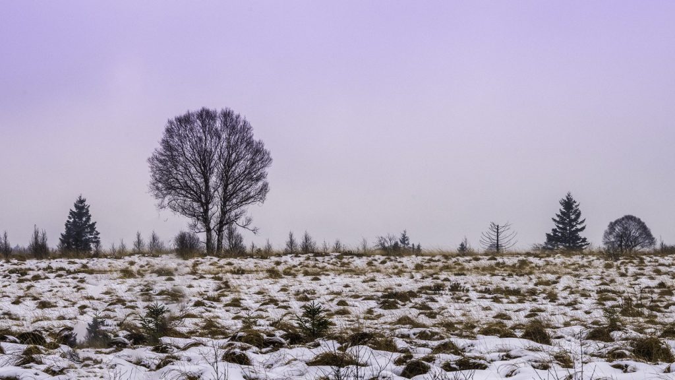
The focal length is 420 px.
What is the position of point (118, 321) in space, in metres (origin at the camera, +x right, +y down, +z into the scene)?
(-3.76, 2.26, 7.25)

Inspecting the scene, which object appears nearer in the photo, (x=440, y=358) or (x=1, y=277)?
(x=440, y=358)

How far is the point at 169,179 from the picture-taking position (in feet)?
86.1

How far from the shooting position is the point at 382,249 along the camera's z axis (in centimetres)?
2033

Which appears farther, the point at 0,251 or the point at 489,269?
the point at 0,251

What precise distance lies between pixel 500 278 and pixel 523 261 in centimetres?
388

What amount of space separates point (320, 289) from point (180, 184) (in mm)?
18044

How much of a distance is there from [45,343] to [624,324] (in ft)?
27.8

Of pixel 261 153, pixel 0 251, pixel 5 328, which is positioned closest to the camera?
pixel 5 328

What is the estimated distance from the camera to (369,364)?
4.57m

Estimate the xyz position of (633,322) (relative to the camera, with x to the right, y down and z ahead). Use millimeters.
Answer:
(4907, 2205, 7000)

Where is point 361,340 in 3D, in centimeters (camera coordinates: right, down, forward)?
(32, 199, 558)

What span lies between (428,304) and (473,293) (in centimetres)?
185

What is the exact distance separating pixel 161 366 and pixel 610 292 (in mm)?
10170

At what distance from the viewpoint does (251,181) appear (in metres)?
27.5

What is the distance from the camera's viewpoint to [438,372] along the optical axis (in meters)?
4.39

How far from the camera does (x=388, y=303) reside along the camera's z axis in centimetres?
918

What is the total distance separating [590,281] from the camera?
1202cm

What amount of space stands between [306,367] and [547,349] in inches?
117

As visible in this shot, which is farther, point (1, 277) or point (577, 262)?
point (577, 262)

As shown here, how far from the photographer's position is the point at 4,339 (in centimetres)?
564

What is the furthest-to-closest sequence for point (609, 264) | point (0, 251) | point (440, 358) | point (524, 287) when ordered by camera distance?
point (0, 251) → point (609, 264) → point (524, 287) → point (440, 358)

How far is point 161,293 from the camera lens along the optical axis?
22.7ft
